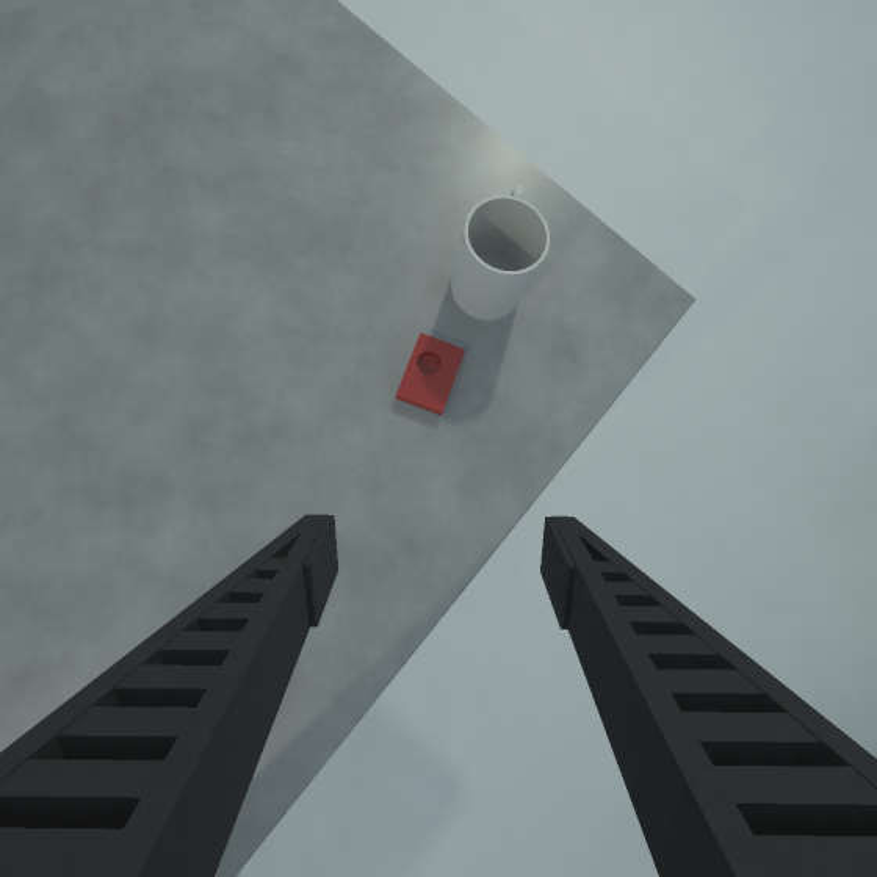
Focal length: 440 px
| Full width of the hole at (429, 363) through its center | 0.024 meters |
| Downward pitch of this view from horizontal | 78 degrees |
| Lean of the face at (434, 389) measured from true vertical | 90 degrees |
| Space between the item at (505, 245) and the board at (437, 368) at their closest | 0.041 meters |
